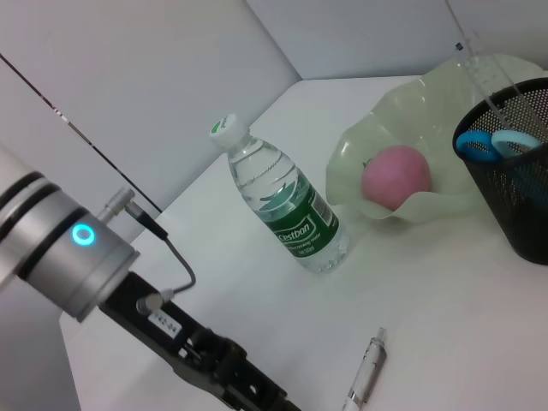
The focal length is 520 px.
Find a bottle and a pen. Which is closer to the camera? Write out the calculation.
Bottle: at (282, 199), depth: about 47.0 cm
Pen: at (366, 375), depth: about 39.4 cm
Depths: 39.4 < 47.0
Closer: pen
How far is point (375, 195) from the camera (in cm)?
48.7
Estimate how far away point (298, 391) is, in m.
0.427
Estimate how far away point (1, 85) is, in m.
0.789
